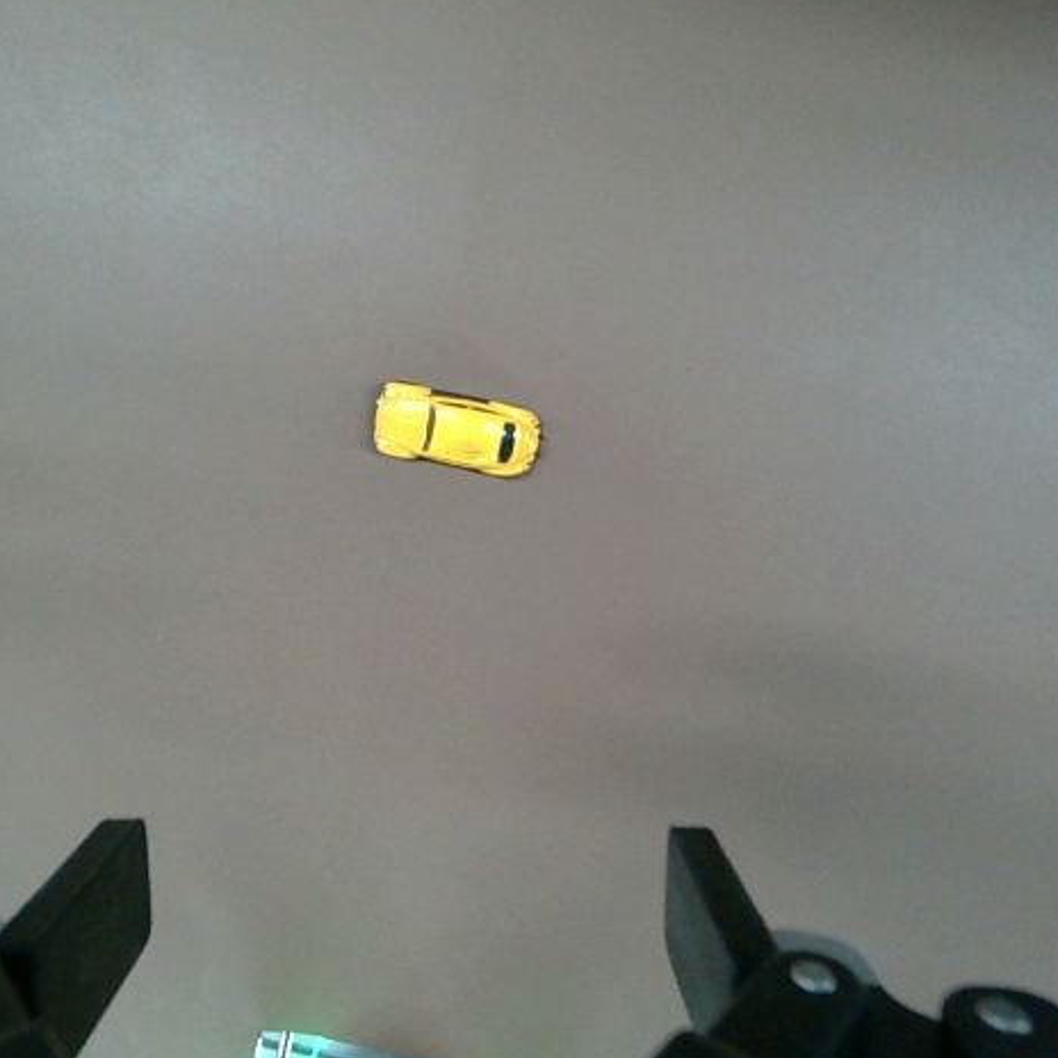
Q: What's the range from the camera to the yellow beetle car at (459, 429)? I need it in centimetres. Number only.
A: 55.4
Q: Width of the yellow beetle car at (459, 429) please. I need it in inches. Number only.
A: 1.7
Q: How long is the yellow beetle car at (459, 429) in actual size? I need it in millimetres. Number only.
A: 105
